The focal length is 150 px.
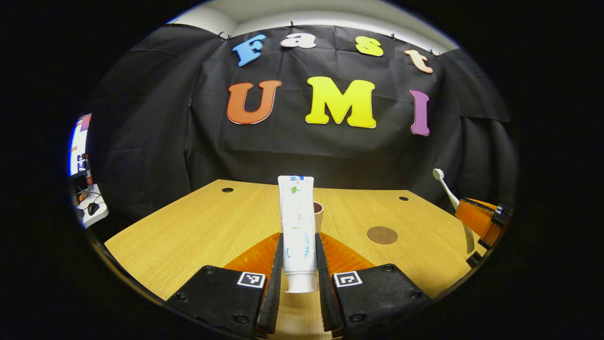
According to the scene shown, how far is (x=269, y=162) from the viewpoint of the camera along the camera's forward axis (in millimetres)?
696

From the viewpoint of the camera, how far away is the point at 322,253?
3.90 inches

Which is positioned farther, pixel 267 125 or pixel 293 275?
pixel 267 125

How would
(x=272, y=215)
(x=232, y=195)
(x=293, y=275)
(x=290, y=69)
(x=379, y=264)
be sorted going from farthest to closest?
(x=290, y=69) > (x=232, y=195) > (x=272, y=215) > (x=379, y=264) > (x=293, y=275)

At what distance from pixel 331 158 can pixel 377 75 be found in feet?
1.96

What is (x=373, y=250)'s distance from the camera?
0.27 m

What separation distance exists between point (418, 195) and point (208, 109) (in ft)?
4.26

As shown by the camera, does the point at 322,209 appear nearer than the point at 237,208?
Yes

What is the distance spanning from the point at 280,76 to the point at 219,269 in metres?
0.86

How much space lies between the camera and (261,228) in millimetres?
345

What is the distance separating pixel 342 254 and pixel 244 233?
28.4 cm

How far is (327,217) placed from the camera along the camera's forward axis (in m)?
0.42

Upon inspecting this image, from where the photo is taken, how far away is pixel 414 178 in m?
0.68

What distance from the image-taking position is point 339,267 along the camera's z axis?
78mm

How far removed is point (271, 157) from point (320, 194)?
0.29 m

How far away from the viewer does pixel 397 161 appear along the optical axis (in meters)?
0.66

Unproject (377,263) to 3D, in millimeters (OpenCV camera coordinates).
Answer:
(154, 204, 222)

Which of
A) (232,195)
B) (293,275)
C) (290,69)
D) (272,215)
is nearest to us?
(293,275)

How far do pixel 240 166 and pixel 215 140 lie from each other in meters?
0.22

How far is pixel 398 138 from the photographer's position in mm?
619

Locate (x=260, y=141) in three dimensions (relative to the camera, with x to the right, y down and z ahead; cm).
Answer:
(-18.9, -17.5, 67.9)

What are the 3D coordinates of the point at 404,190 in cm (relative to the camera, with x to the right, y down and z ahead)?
(59.2, 10.3, 71.1)
